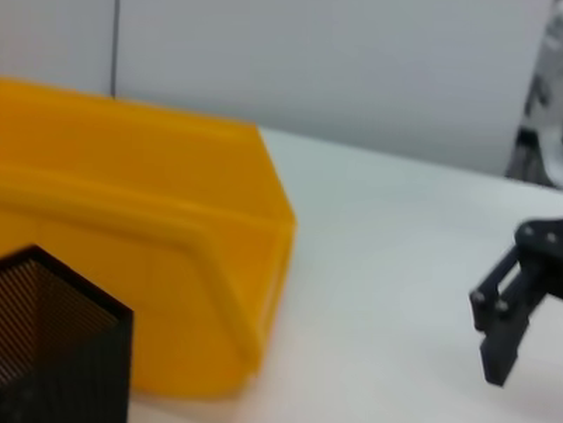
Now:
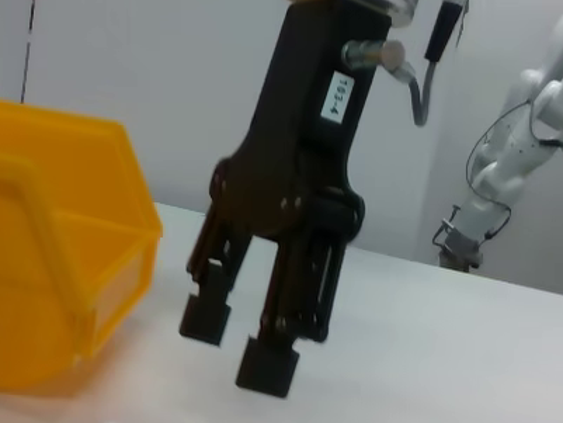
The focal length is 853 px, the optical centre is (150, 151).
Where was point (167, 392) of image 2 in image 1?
[317, 383]
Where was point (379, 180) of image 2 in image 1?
[479, 95]
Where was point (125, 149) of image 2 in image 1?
[259, 148]
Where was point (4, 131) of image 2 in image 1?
[142, 133]
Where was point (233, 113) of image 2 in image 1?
[331, 34]
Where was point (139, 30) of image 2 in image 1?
out of view
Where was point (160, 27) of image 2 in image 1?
out of view
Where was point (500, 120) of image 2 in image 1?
out of view
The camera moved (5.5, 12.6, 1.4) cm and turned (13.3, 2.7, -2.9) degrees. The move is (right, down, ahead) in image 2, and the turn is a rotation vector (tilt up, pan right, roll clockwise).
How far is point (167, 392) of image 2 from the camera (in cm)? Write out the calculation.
In image 1: (317, 383)
Lens distortion: small
Without the rotation = (317, 383) rotated by (-13.3, -2.7, 2.9) degrees = (272, 620)
Disparity in y = 620 - 392 = 228 px
Pixels from centre = 620 - 151 = 469 px
Depth = (focal length * move down - pixels from centre * move ahead) / disparity = (853 * 12.6 - 469 * 1.4) / 228 = (10747.8 - 656.6) / 228 = 10091.2 / 228 = 44.3 cm
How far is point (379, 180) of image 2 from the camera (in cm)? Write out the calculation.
In image 1: (479, 95)
Lens distortion: small
Without the rotation = (479, 95) rotated by (-13.3, -2.7, 2.9) degrees = (435, 309)
Disparity in y = 309 - 180 = 129 px
Pixels from centre = 309 - 151 = 158 px
Depth = (focal length * move down - pixels from centre * move ahead) / disparity = (853 * 12.6 - 158 * 1.4) / 129 = (10747.8 - 221.2) / 129 = 10526.6 / 129 = 81.6 cm
